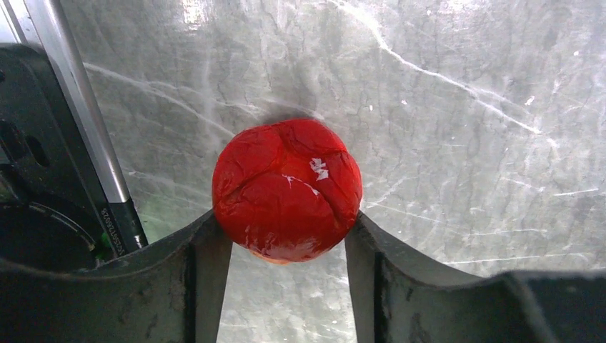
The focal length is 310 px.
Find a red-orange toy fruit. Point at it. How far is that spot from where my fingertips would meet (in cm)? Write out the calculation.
Where the fingertips would meet: at (289, 209), depth ≈ 14.9 cm
Red-orange toy fruit: at (286, 180), depth ≈ 11.4 cm
Forward = object depth - fingertip depth = 11.4 - 14.9 = -3.5 cm
Right of the fingertips ≈ 0.0 cm
Down from the fingertips ≈ -1.5 cm
Distance = √(forward² + right² + down²) = √((-3.5)² + 0.0² + (-1.5)²) = 3.8 cm
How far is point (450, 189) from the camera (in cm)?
16.0
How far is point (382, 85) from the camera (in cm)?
13.2
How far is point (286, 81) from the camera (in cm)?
13.3
